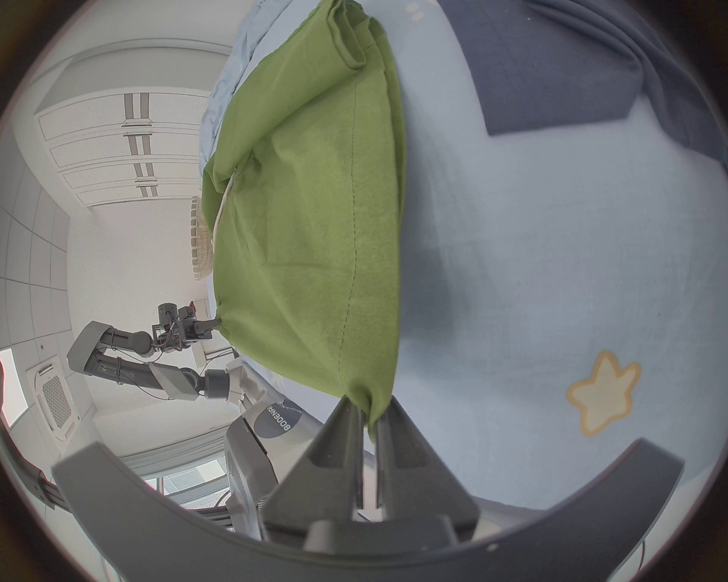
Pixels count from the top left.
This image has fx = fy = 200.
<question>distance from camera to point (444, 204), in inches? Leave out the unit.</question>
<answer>3.1</answer>
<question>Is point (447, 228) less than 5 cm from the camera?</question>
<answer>no</answer>
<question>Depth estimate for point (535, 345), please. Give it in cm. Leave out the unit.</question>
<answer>6.1</answer>
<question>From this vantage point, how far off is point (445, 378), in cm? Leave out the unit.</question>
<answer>9.2</answer>
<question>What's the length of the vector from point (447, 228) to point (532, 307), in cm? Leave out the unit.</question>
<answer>4.9</answer>
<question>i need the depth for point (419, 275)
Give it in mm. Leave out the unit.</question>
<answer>94</answer>
